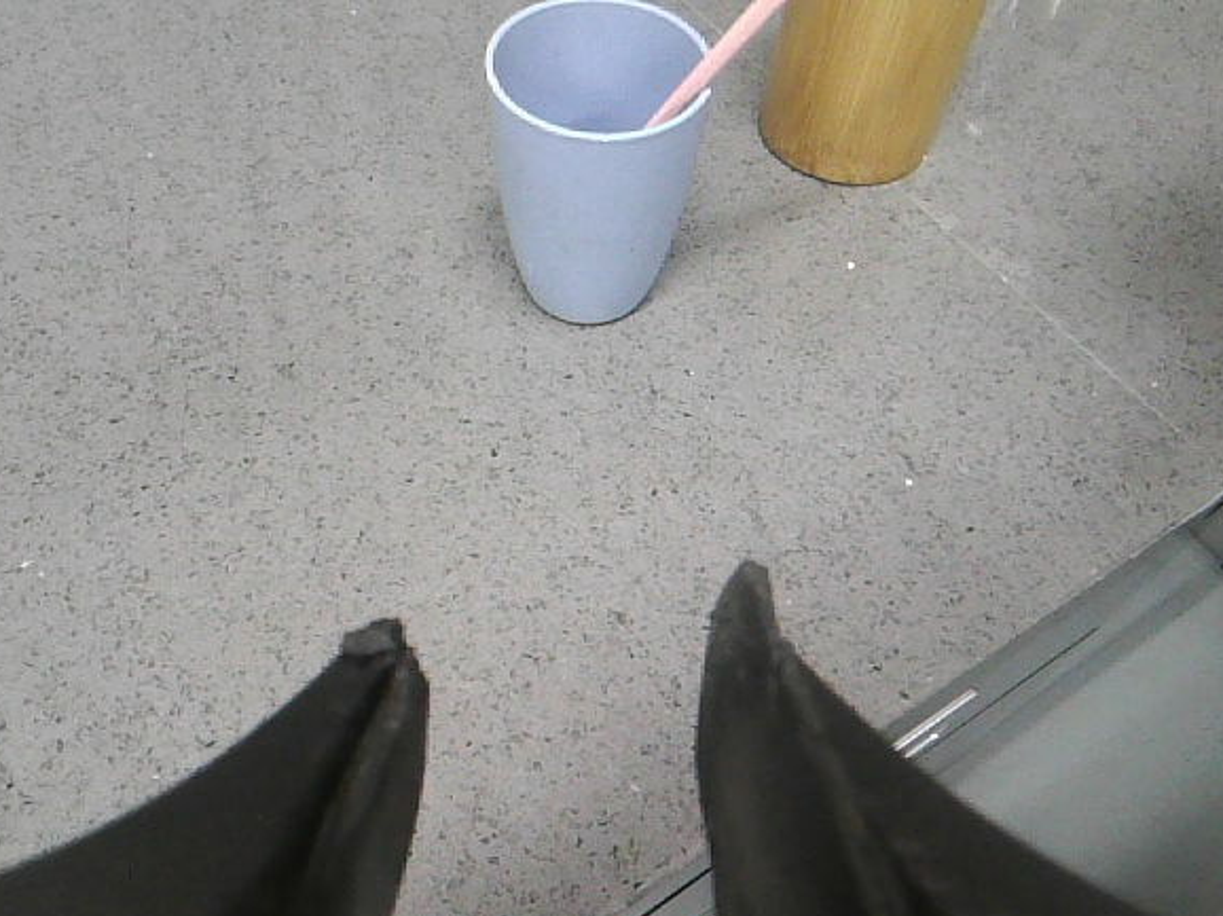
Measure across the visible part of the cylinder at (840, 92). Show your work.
Actual size ≈ 7.9 cm
Edges: (767, 92), (948, 92)
Apparent size = 948 − 767 = 181 px
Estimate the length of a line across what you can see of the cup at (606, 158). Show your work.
Actual size ≈ 7.1 cm
Edges: (496, 168), (696, 151)
Apparent size = √((696 − 496)² + (168 − 151)²) = 201 px
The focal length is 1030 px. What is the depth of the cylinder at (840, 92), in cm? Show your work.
Depth = focal length × actual size / apparent size = 1030 × 7.9 / 181 = 45.0 cm
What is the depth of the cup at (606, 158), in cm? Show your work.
Depth = focal length × actual size / apparent size = 1030 × 7.1 / 201 = 36.4 cm
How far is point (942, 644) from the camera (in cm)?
35.4
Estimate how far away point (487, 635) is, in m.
0.350
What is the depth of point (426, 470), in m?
0.386
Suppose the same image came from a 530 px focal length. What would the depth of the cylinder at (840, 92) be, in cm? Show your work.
Depth = focal length × actual size / apparent size = 530 × 7.9 / 181 = 23.1 cm
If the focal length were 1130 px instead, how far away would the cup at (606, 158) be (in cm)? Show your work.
Depth = focal length × actual size / apparent size = 1130 × 7.1 / 201 = 39.9 cm
